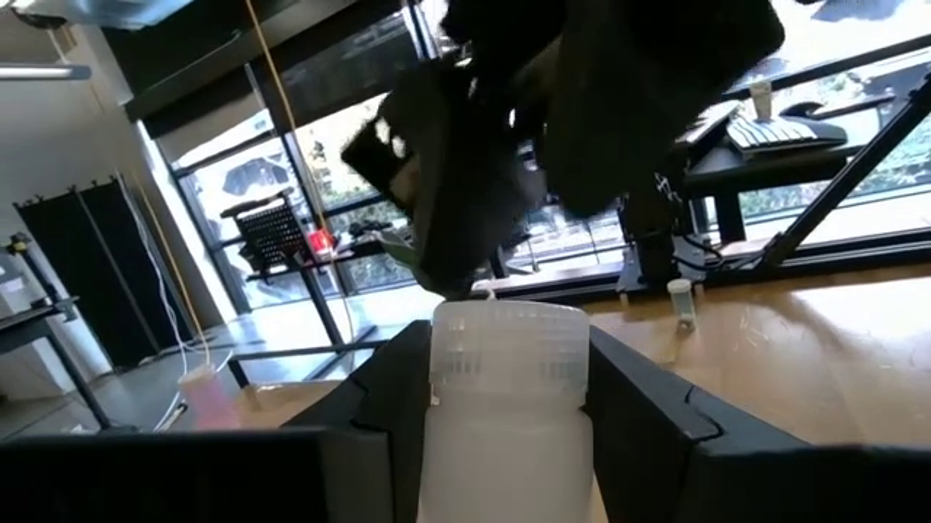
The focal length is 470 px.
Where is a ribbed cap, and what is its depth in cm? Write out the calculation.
Pixel: (509, 347)
Opposite edges: (431, 349), (588, 349)
Apparent size = 588 - 431 = 157 px
Physical size ≈ 3.0 cm
Depth = focal length × physical size / apparent size = 470 × 3.0 / 157 = 9.0 cm
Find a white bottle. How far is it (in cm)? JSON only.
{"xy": [509, 472], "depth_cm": 8.3}
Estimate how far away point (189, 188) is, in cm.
443.3
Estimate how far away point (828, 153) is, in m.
0.894
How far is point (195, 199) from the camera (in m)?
4.467
